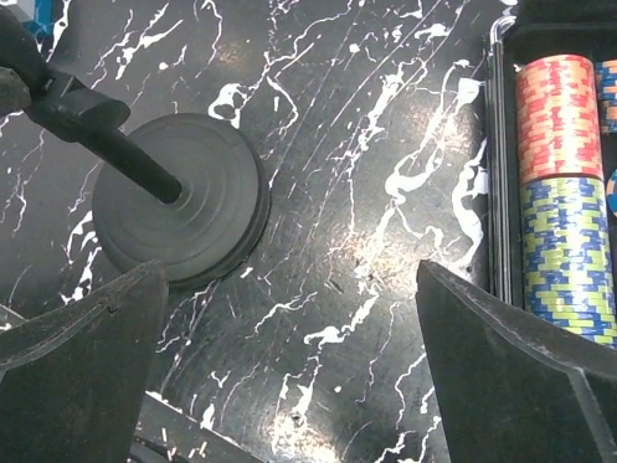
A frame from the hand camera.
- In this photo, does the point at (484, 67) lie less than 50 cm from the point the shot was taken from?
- yes
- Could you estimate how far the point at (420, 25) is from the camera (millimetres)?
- 324 mm
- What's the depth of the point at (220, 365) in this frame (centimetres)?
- 29 cm
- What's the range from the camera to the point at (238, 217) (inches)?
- 11 in
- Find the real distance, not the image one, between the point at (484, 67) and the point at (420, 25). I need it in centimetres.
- 5 cm
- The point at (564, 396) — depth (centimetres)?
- 7 cm
